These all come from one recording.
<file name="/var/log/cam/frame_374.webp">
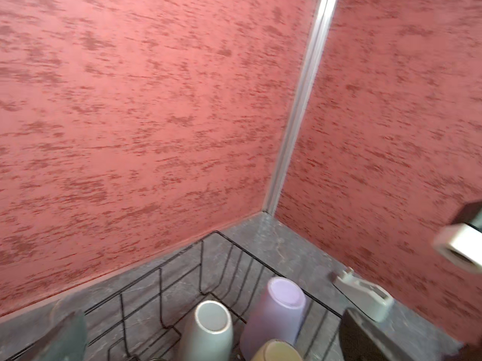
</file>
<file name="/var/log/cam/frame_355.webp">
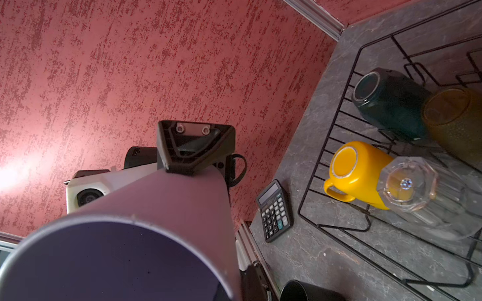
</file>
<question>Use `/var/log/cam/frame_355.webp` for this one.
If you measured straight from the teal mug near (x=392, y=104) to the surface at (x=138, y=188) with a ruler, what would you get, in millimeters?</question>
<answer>365</answer>
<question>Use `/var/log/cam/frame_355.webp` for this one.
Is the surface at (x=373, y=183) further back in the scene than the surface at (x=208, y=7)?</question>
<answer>no</answer>
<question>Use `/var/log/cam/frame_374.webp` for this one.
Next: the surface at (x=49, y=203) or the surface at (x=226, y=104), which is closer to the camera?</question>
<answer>surface at (x=49, y=203)</answer>
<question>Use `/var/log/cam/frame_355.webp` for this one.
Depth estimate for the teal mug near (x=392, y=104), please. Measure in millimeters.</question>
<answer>332</answer>
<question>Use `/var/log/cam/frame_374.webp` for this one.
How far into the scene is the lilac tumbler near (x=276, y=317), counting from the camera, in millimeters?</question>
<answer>398</answer>
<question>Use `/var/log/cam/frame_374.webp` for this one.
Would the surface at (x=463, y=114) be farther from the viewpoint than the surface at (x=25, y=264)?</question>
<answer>yes</answer>
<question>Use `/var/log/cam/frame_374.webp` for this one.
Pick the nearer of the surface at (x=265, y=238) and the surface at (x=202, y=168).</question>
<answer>surface at (x=202, y=168)</answer>
